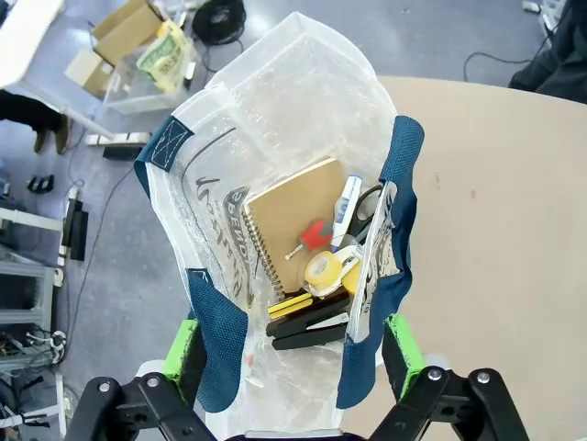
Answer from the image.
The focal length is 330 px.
Of the notebook located at (293, 231) and pixel (105, 383), the one nearer the lens is pixel (105, 383).
Of the pair pixel (123, 307) and pixel (45, 154), the one farther out is pixel (45, 154).
From the lens, pixel (324, 343) is about 17.4 inches away.
The nearer to the camera, of pixel (303, 338) and pixel (29, 360), is pixel (303, 338).
